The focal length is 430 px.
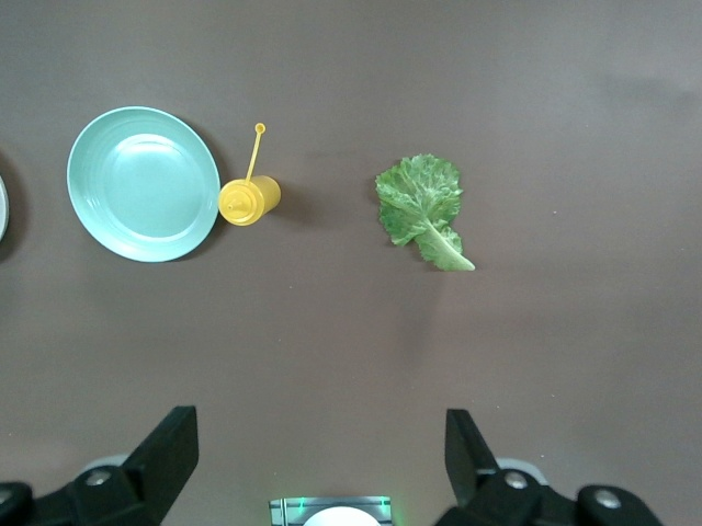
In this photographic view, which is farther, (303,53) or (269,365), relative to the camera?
(269,365)

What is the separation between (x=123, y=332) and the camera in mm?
621

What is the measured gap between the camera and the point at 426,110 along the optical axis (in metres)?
0.550

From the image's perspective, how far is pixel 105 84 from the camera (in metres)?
0.542

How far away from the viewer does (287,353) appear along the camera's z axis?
629 millimetres

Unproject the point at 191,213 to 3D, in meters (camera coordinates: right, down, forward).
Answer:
(-0.219, -0.070, 0.571)

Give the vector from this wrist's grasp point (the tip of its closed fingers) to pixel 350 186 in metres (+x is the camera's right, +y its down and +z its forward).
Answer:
(0.006, -0.165, 0.410)

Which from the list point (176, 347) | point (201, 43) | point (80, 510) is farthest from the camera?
point (176, 347)

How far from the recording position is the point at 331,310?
61.3cm

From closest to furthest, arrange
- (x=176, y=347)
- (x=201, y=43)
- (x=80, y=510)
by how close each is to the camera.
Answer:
(x=80, y=510), (x=201, y=43), (x=176, y=347)

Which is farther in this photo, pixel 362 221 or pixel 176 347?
pixel 176 347

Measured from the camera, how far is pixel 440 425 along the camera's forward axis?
0.657 m

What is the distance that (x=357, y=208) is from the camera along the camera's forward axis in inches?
22.86

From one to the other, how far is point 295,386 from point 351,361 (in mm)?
94

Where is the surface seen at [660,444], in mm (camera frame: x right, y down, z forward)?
(486, 285, 665)

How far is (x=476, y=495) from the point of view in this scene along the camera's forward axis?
10.2 centimetres

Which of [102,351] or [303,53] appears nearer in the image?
[303,53]

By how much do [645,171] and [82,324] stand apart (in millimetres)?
822

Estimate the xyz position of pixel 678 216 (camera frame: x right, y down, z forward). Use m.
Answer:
(0.450, -0.067, 0.582)

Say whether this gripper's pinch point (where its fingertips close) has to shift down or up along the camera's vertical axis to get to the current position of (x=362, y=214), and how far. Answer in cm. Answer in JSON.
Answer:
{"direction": "up", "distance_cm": 12.9}

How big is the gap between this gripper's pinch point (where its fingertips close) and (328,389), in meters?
0.497

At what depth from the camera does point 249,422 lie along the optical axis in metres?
0.656

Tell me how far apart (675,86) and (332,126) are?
0.445 metres

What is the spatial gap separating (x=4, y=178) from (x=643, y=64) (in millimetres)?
854

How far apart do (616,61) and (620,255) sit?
0.257 metres

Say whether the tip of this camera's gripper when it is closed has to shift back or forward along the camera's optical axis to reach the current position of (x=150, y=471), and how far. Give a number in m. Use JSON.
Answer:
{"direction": "back", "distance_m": 0.048}
